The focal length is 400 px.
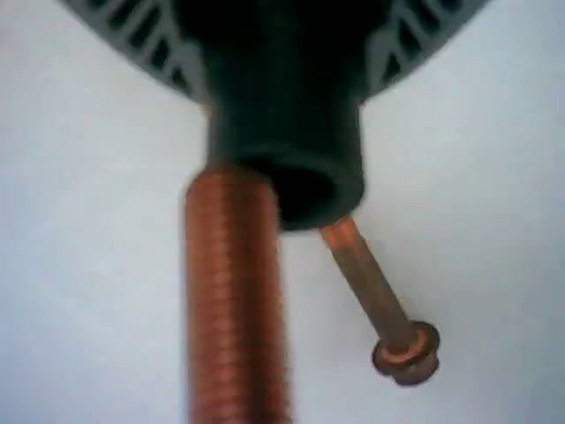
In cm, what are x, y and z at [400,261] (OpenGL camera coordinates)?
(6.2, -2.8, -22.6)

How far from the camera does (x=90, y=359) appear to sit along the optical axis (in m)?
0.205

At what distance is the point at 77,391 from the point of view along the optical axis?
0.644 ft

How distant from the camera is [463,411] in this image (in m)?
0.194

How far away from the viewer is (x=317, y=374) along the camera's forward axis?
20.3 cm

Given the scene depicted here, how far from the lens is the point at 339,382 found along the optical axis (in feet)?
0.660

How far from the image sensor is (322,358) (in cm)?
20.8

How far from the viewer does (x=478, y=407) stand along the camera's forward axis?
0.641ft

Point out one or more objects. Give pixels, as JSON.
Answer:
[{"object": "black sleeve", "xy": [287, 132]}, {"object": "thinner copper bolt", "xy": [380, 305]}]

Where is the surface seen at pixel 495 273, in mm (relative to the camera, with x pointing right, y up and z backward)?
(116, -35, -228)

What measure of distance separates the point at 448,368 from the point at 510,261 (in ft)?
0.238

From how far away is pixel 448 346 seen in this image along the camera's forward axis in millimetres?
212
